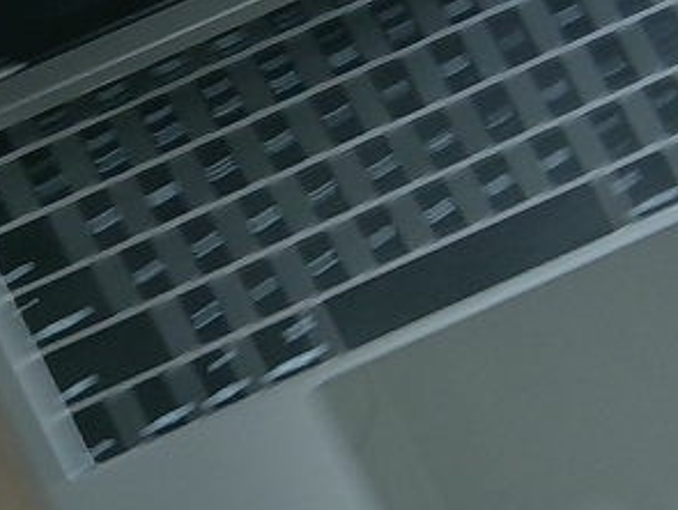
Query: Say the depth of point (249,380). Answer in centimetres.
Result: 31 centimetres
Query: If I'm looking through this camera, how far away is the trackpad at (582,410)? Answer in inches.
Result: 13 inches
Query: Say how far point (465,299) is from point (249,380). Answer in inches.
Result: 3 inches
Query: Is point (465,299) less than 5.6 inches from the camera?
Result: No
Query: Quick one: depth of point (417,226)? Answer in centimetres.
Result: 32 centimetres
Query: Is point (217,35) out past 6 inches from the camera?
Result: Yes
